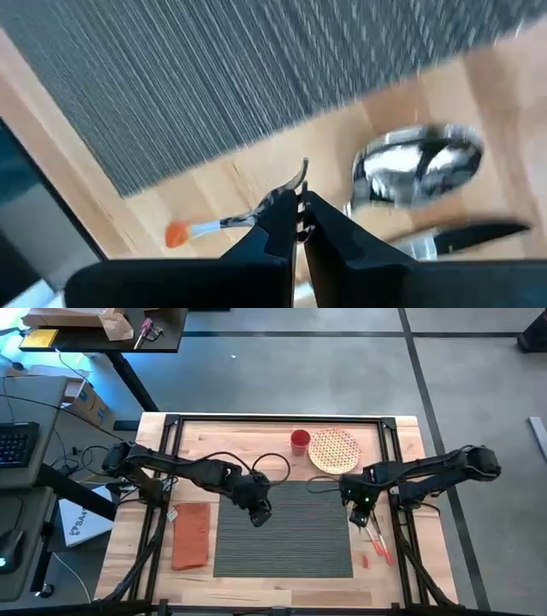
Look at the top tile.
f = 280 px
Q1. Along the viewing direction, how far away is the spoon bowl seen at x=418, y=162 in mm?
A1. 136 millimeters

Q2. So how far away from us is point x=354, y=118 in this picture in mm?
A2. 141 millimeters

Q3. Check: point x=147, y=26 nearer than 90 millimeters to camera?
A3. nope

